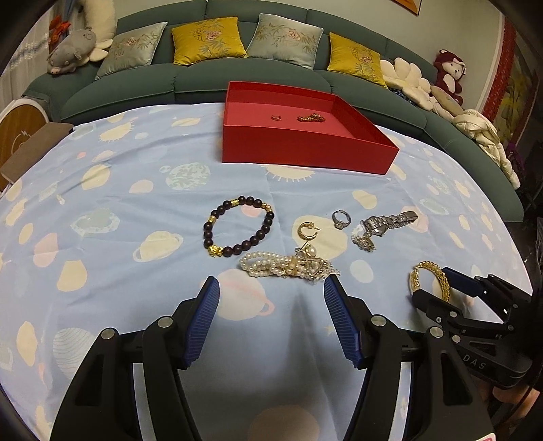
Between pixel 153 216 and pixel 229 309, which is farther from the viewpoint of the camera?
pixel 153 216

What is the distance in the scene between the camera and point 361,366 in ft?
0.203

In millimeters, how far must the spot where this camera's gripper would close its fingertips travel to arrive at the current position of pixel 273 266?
28

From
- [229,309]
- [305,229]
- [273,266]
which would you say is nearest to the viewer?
[229,309]

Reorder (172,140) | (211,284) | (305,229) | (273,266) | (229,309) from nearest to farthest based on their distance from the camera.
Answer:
(211,284) < (229,309) < (273,266) < (305,229) < (172,140)

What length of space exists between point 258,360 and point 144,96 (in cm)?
101.1

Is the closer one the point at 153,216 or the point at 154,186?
the point at 153,216

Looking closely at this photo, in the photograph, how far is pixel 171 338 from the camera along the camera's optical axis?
68 mm

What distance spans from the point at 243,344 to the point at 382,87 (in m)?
1.445

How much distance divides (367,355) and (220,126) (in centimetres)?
33.4

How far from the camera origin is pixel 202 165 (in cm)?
23.1

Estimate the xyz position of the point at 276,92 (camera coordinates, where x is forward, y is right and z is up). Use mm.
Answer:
(374, 7, 283)

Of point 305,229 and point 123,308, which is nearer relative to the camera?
point 123,308

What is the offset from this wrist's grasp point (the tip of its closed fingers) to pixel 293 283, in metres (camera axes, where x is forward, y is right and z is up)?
(0.026, 0.016, -0.007)

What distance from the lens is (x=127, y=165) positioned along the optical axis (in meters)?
0.217

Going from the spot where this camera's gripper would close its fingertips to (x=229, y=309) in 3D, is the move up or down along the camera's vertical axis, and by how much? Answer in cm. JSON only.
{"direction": "down", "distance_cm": 2.2}

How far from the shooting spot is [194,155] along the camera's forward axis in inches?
9.50

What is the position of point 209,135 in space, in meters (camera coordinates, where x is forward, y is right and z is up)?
(0.276, -0.093, 0.136)

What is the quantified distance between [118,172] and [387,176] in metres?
0.376

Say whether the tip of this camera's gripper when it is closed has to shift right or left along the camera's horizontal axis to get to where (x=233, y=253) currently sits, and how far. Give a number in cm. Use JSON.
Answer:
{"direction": "left", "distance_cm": 3.1}

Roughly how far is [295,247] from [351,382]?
0.120 m

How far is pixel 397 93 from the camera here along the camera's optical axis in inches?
39.60

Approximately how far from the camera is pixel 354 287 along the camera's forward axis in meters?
0.161

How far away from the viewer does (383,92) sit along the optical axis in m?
0.891

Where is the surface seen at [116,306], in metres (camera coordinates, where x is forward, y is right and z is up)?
(0.117, -0.117, -0.059)

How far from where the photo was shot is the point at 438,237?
218 millimetres

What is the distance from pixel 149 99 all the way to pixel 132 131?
0.636 metres
